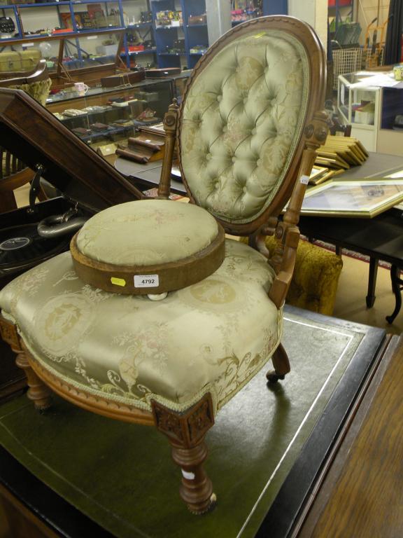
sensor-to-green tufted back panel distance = 166 centimetres
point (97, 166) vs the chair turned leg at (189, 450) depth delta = 46 centimetres
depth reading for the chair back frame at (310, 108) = 153 centimetres
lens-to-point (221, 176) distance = 171 centimetres
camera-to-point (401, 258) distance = 179 centimetres
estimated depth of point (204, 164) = 175 centimetres
